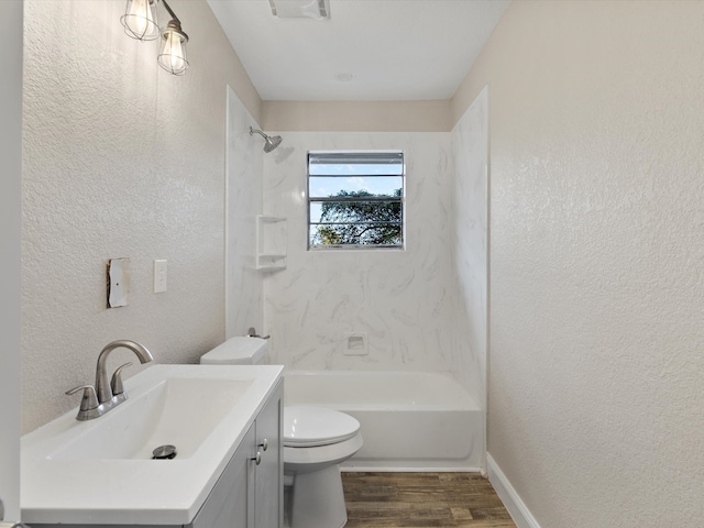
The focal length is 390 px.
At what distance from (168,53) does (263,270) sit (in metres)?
1.75

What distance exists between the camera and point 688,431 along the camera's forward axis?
0.89m

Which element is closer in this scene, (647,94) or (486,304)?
(647,94)

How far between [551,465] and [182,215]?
1.75 metres

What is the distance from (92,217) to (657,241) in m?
1.47

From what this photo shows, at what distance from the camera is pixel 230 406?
1186 millimetres

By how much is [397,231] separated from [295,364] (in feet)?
4.33

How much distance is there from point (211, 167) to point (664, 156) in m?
1.76

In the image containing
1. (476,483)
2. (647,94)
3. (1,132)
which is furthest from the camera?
(476,483)

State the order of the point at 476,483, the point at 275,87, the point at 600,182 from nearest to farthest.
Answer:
the point at 600,182 → the point at 476,483 → the point at 275,87

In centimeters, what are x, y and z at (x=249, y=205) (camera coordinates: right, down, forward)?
(-68, -39, 258)

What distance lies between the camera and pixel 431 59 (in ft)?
7.90

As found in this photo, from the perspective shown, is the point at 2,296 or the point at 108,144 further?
the point at 108,144

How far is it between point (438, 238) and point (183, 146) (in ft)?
6.51

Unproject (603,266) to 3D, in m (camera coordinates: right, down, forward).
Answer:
(0.75, 0.01, 1.17)

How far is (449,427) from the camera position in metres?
2.26

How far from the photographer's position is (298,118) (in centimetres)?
303

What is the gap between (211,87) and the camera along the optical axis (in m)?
1.92

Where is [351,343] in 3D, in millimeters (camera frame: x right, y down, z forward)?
(-4, 619, 3037)

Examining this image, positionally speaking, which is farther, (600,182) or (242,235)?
(242,235)

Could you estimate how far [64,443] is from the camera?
0.83 metres

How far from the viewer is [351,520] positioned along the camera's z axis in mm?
1824

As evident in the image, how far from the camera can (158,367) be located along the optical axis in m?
1.35
